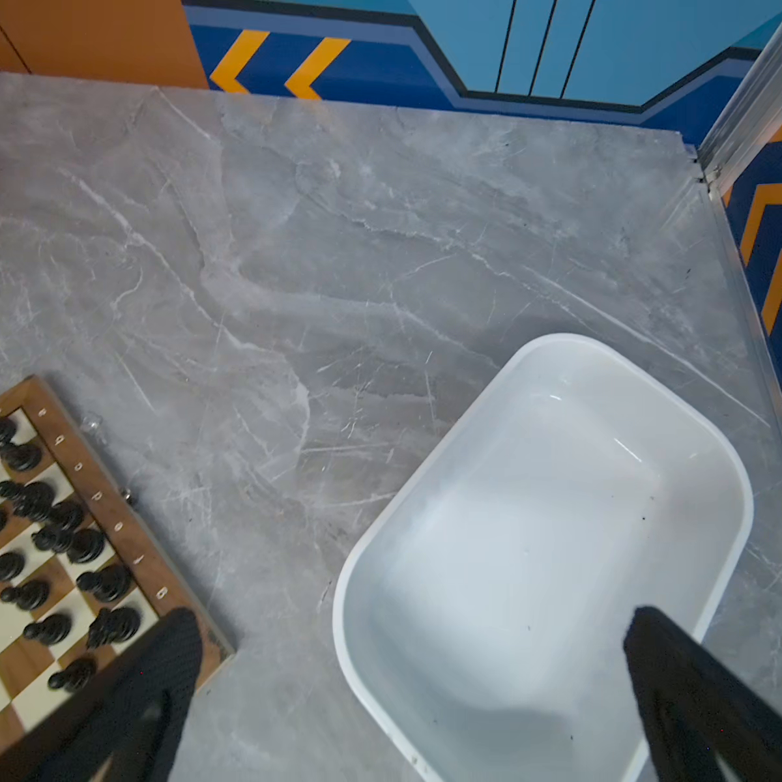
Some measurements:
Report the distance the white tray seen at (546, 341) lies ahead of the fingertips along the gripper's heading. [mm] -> 209 mm
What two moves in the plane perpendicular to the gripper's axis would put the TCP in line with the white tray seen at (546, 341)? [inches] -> 3.7 in right / 0.9 in down
